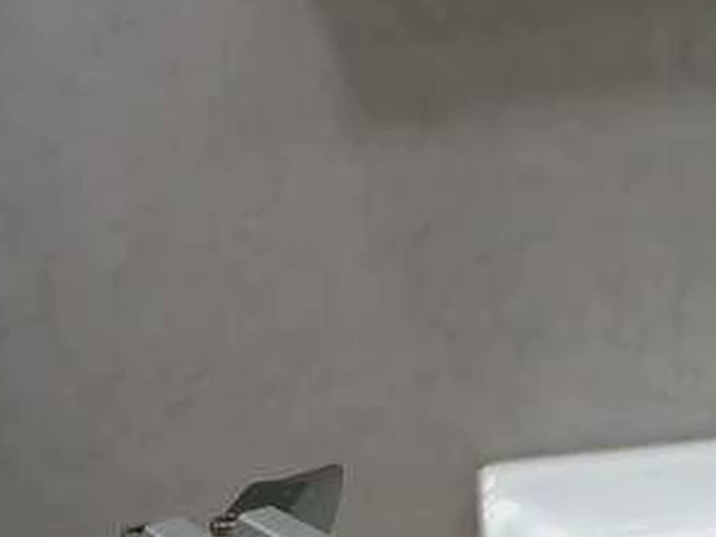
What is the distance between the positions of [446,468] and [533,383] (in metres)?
0.087

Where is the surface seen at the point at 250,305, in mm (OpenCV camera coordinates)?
(-69, 25, 656)

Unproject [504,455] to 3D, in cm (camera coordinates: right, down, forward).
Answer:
(10.2, 13.1, 65.6)

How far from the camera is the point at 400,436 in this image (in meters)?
0.663

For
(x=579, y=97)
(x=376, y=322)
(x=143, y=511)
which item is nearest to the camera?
(x=579, y=97)

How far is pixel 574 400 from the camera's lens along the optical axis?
64.0cm

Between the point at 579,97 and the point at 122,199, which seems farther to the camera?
the point at 122,199

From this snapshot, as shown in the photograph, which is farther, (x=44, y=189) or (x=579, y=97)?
(x=44, y=189)

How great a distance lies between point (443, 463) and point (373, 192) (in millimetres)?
195

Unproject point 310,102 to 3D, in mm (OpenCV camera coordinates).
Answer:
(-28, -105, 618)

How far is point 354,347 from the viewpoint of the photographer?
65.3cm

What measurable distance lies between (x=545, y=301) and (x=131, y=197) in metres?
0.279

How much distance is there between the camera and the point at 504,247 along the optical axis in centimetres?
62.1

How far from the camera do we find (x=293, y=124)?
0.623 metres

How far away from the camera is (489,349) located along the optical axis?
0.640 metres

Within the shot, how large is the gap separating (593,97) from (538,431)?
0.231 m

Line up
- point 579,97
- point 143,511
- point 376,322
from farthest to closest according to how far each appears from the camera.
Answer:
point 143,511 → point 376,322 → point 579,97

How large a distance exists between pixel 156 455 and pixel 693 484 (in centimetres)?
36.9

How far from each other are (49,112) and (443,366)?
0.992 feet

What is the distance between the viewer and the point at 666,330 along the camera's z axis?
24.37 inches

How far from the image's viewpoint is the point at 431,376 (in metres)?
0.650

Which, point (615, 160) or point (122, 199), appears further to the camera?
point (122, 199)

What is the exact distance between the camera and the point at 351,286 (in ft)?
2.108
